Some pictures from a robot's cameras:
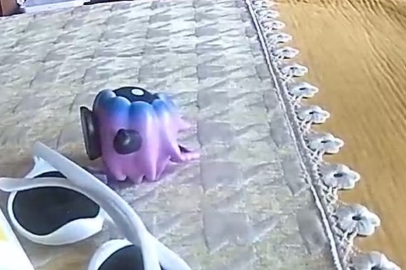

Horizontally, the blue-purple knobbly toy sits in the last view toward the left.
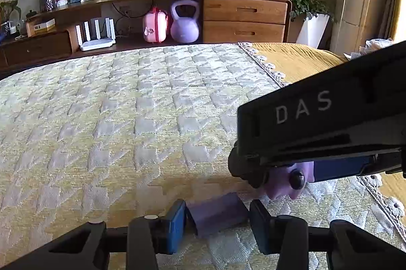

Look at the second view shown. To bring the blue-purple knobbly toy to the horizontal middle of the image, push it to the left.
